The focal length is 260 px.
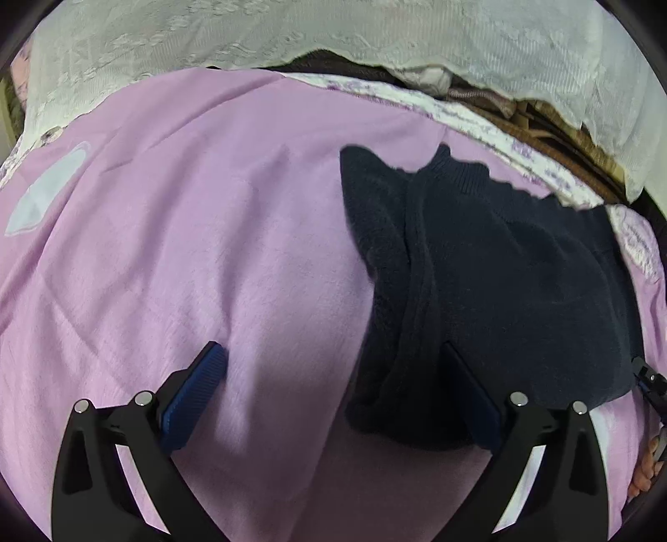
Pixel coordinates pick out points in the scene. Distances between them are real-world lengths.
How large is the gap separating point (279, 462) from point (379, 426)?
0.048 m

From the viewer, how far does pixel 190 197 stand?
15.4 centimetres

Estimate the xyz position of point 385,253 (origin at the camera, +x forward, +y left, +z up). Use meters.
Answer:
(0.138, -0.031, 0.011)

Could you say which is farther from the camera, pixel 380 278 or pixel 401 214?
pixel 401 214

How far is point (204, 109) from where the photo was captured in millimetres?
224

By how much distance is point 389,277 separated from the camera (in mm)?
135

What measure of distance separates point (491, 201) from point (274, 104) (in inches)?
10.04

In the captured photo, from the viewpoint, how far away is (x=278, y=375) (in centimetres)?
10.8

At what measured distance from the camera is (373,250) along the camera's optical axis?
140 mm

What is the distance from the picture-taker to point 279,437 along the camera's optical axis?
0.093m

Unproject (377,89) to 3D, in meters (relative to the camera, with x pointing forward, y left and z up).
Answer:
(0.306, -0.072, 0.276)

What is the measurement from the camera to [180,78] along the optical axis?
0.912 ft

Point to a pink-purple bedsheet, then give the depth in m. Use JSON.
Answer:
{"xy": [187, 249], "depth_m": 0.133}

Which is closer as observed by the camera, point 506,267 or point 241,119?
point 506,267

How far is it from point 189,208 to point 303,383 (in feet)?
0.429

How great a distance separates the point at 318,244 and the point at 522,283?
14.1cm

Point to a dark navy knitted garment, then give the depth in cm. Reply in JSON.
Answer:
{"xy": [492, 284], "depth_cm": 13.9}

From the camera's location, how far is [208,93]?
246 millimetres

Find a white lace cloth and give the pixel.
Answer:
[291, 37]
